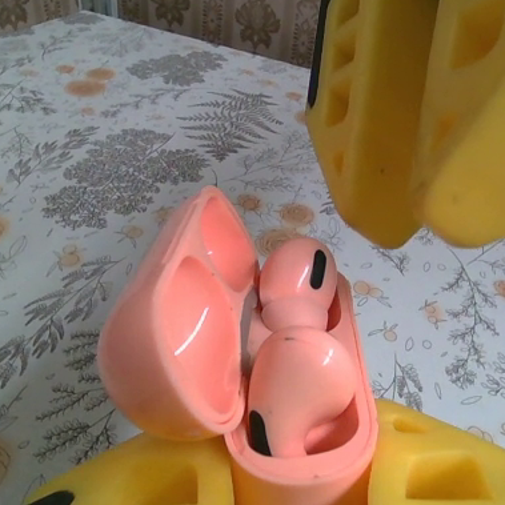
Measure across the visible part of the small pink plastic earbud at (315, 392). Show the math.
True span ≈ 1.5 cm
Edges: (248, 392), (355, 392)
Span in pixels = 355 − 248 = 107 px
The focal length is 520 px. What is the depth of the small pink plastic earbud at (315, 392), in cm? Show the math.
Distance from the camera = focal length × true span / span in pixels = 520 × 1.5 / 107 = 7.3 cm
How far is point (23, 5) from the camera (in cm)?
68.0
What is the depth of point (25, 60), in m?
0.569
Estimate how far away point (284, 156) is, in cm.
47.6
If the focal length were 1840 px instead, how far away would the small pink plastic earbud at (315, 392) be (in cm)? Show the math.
Distance from the camera = focal length × true span / span in pixels = 1840 × 1.5 / 107 = 25.8 cm
